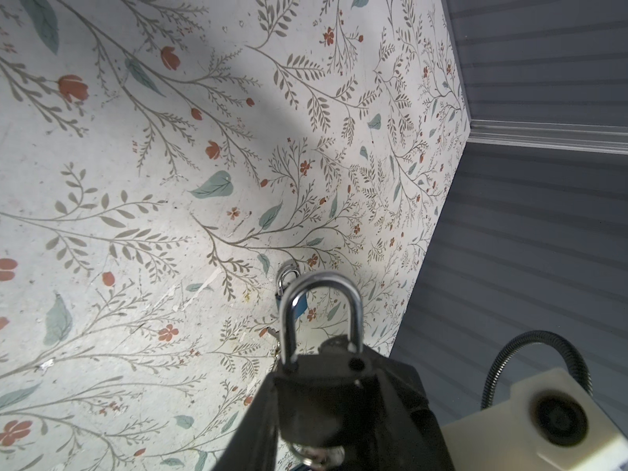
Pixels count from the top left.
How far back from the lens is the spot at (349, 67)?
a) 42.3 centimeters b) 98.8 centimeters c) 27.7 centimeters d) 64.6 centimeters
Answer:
c
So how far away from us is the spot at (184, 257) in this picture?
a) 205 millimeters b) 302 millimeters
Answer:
a
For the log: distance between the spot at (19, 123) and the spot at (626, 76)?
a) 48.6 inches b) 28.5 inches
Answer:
b
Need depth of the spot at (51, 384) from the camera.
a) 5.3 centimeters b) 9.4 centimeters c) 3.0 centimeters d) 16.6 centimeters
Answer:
d
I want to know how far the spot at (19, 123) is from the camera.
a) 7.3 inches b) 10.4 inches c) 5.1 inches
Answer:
c
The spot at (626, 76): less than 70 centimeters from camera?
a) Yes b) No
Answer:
a
